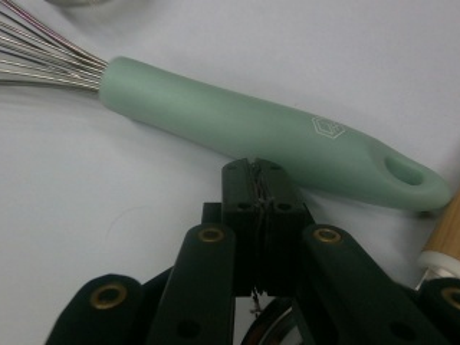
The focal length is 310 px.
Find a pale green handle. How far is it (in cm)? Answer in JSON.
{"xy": [260, 130], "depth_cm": 9.4}
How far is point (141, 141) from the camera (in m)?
0.134
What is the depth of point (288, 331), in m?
0.086
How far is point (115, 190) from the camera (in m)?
0.127
